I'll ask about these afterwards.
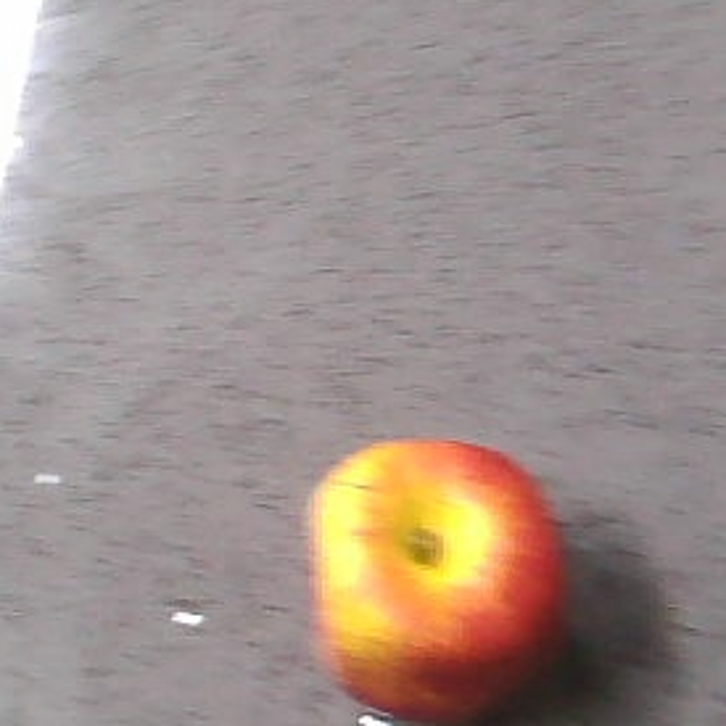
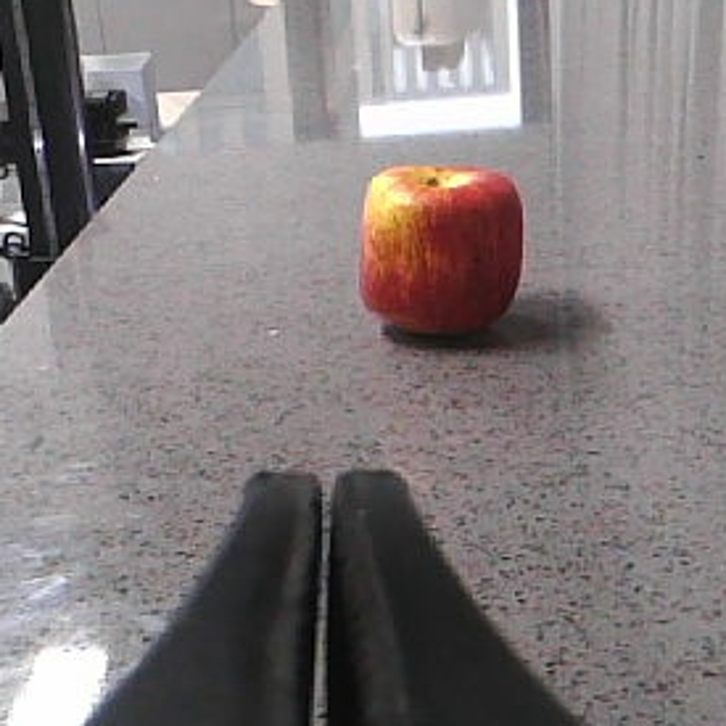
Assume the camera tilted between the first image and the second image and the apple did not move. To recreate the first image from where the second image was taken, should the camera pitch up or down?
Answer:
up
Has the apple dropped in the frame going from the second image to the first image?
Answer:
yes
